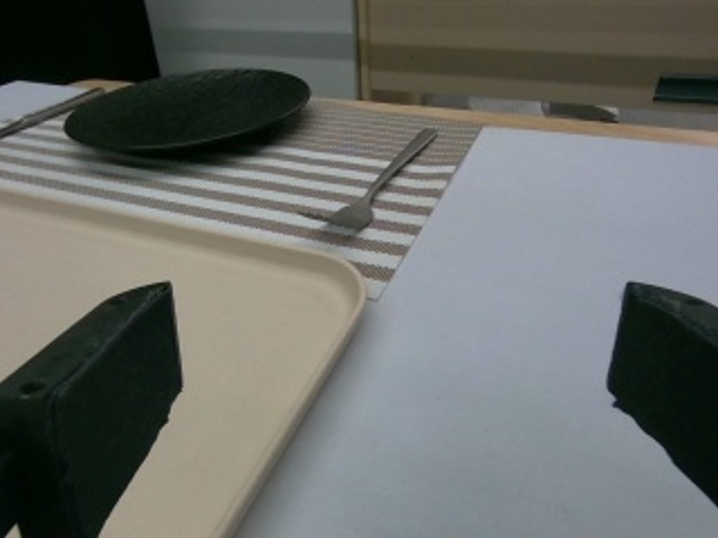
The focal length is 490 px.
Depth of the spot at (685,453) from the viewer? It's about 79 mm away.
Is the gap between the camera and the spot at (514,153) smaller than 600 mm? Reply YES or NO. YES
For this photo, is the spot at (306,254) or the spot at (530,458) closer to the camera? The spot at (530,458) sits closer.
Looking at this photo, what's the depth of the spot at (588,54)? Maybe 1248 mm.
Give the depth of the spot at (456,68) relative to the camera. Maybe 1389 mm.
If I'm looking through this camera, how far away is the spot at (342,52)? About 1453 mm from the camera.
